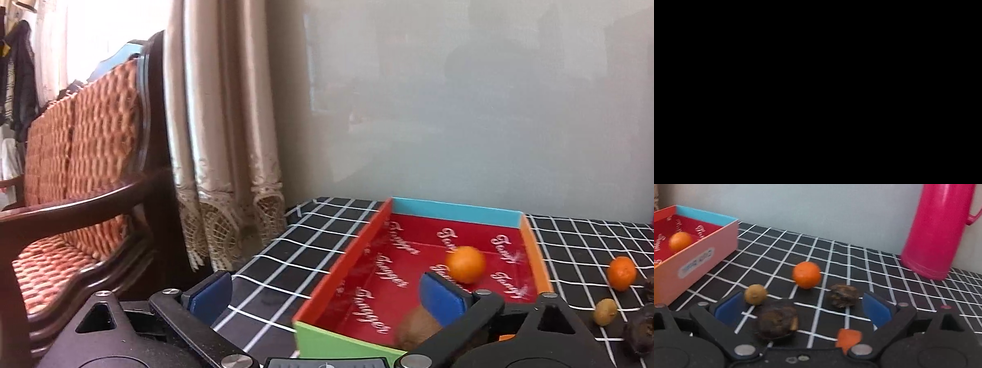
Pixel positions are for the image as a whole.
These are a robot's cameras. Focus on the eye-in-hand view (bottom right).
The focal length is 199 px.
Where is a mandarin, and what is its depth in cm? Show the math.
Pixel: (806, 274)
Opposite edges: (794, 281), (820, 268)
Size in the image = √((820 − 794)² + (281 − 268)²) = 29 px
Physical size ≈ 4.1 cm
Distance from the camera = focal length × physical size ÷ size in the image = 199 × 4.1 ÷ 29 = 28.1 cm
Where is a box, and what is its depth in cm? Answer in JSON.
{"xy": [676, 278], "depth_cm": 19.7}
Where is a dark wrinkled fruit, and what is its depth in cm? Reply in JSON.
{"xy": [777, 321], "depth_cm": 18.6}
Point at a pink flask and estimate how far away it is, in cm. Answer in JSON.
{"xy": [947, 199], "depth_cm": 32.2}
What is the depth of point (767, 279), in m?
0.29
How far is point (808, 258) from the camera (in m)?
0.38
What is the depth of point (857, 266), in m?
0.38
